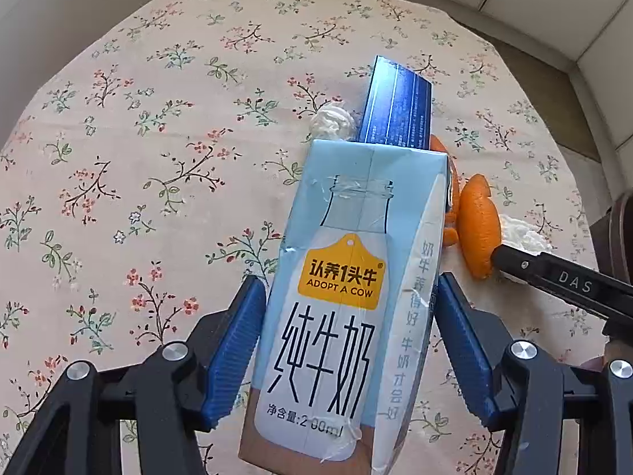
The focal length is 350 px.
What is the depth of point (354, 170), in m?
0.116
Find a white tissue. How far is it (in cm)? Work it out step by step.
Position in the image: (332, 123)
Edges: (310, 120), (354, 122)
Size in the image = sqrt((354 - 310)^2 + (122 - 120)^2) = 44 px
Real size ≈ 3.4 cm
Distance from the camera = focal length * real size / size in the image = 350 * 3.4 / 44 = 27.0 cm
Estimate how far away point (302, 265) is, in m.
0.107
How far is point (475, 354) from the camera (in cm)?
7.6
